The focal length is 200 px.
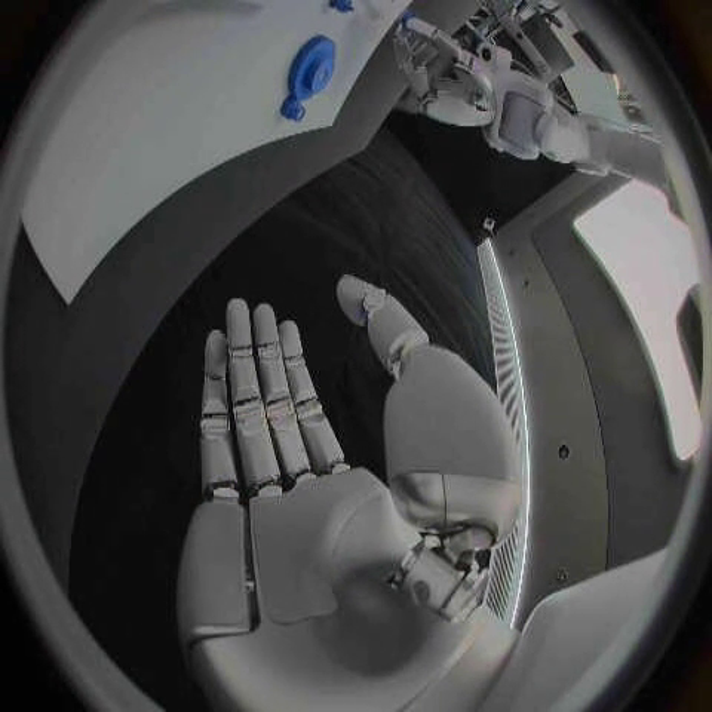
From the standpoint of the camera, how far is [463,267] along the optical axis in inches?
73.67

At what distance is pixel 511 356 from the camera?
5.339 feet

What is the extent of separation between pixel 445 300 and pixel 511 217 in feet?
9.45

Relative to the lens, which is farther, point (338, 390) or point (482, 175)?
point (482, 175)

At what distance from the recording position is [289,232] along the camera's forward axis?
0.70 meters

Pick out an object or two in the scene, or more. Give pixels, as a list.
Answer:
- pale lit strip [497,386]

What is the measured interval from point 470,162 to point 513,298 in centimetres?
189.5

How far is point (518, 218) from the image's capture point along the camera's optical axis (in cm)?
242.3

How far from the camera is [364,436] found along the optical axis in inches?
23.62

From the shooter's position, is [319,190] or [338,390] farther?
[319,190]

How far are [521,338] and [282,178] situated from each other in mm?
2438

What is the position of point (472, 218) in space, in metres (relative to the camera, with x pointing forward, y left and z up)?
(2.645, -1.989, 1.794)

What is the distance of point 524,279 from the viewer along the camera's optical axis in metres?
2.00

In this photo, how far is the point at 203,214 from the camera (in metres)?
0.15

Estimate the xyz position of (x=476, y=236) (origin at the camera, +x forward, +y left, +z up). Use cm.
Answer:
(276.3, -211.8, 160.1)

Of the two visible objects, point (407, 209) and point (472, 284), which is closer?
point (407, 209)

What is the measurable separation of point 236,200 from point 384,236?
1.02m

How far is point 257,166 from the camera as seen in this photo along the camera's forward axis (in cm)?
18.8
